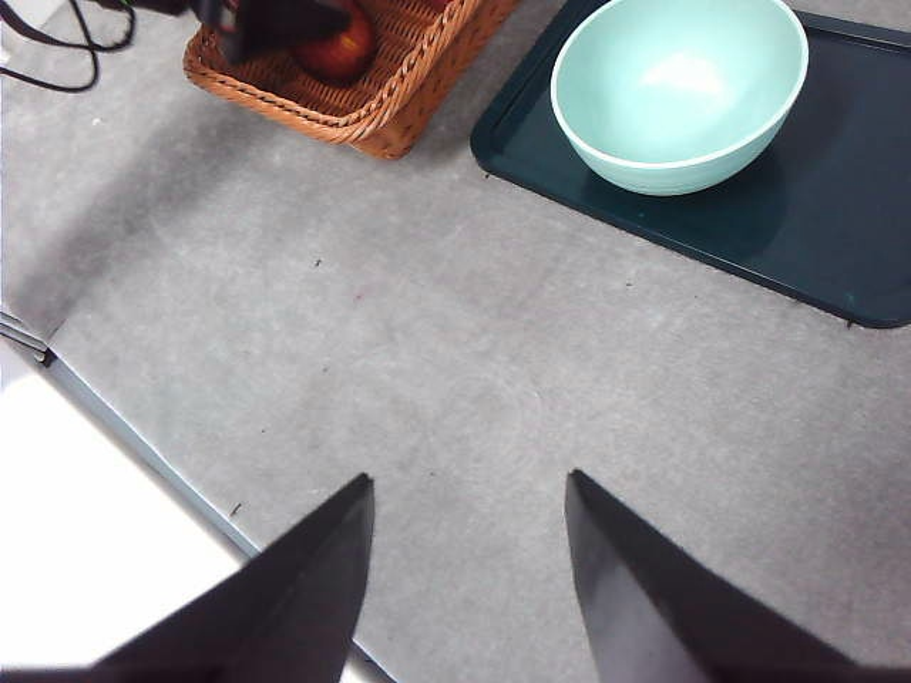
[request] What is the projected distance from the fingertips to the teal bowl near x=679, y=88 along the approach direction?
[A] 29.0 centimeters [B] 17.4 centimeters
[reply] A
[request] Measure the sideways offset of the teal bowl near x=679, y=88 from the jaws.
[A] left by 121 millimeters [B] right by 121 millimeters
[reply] B
